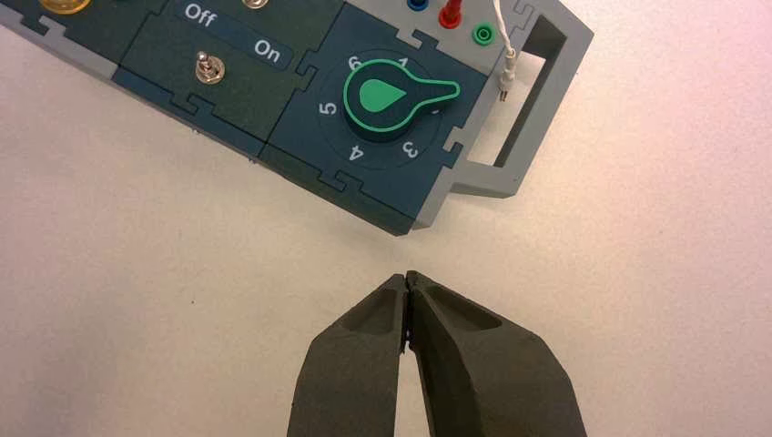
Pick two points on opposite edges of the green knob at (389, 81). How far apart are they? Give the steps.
Physical span ~ 4.0 cm
Endpoints: (374, 59), (414, 119)
Apparent span = sqrt((414 - 374)**2 + (119 - 59)**2) = 72 px
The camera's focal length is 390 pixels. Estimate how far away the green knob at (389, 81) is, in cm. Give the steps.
Depth = focal length * physical span / apparent span = 390 * 4.0 / 72 = 21.7 cm
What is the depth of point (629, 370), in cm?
31.5
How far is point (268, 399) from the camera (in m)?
0.305
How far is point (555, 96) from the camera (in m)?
0.238
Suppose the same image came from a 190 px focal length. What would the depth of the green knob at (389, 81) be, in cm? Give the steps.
Depth = focal length * physical span / apparent span = 190 * 4.0 / 72 = 10.6 cm
